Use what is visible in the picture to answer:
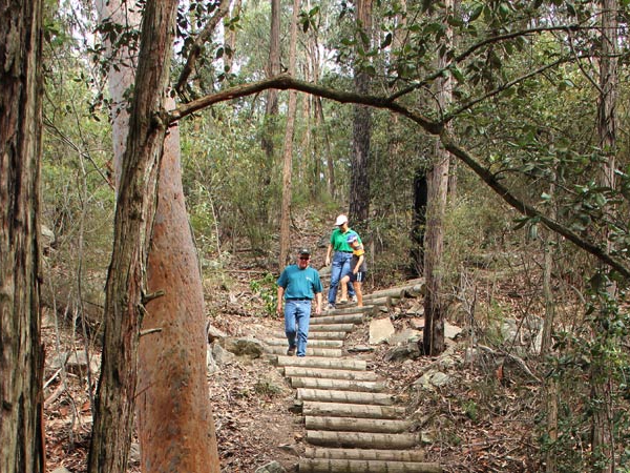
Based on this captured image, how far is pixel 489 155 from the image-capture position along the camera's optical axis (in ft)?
17.3

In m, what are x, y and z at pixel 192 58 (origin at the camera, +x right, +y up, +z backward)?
(-0.62, 0.91, -3.37)

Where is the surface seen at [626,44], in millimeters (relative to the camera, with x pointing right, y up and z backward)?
(2779, 1710, -5866)

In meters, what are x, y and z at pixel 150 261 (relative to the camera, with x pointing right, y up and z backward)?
(-1.35, -0.20, -5.44)

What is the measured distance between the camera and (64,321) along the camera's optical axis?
924 centimetres

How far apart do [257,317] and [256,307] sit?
0.62 m

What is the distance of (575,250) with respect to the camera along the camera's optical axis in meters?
6.49

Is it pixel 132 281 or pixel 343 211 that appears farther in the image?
pixel 343 211

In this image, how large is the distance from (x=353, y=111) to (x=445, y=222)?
279 inches

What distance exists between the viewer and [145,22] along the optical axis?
2.98 m

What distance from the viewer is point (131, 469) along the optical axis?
776 cm

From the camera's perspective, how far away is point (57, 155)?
8.83 m

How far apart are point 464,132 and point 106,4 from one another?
13.0 ft

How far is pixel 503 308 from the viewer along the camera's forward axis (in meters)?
9.24

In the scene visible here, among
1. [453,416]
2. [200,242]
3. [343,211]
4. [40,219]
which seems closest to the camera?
[40,219]

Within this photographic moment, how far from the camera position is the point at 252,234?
18707 mm

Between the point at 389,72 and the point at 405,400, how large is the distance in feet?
21.0

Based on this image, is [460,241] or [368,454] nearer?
[368,454]

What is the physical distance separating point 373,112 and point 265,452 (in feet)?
35.4

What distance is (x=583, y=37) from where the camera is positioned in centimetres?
503

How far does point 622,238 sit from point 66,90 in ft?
24.8

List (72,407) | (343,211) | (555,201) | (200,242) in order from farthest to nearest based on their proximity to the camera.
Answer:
(343,211) > (200,242) > (72,407) > (555,201)
